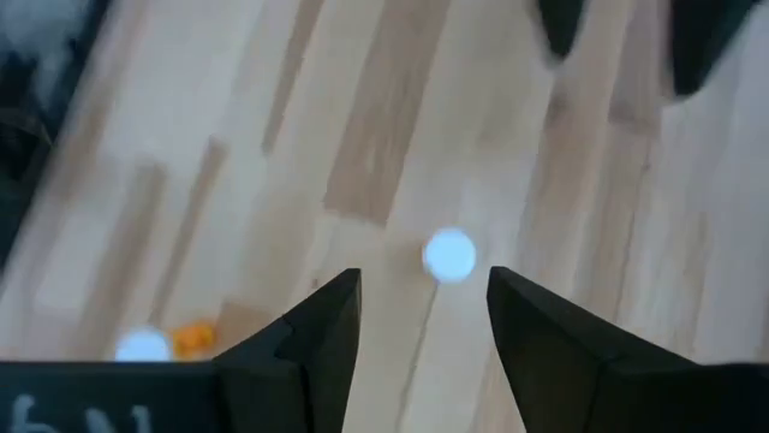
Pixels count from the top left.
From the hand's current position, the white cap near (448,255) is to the right.
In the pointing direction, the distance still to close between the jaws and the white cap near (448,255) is 3.4 in.
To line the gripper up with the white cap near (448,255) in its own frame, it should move 0.8 in right and 1.3 in down.
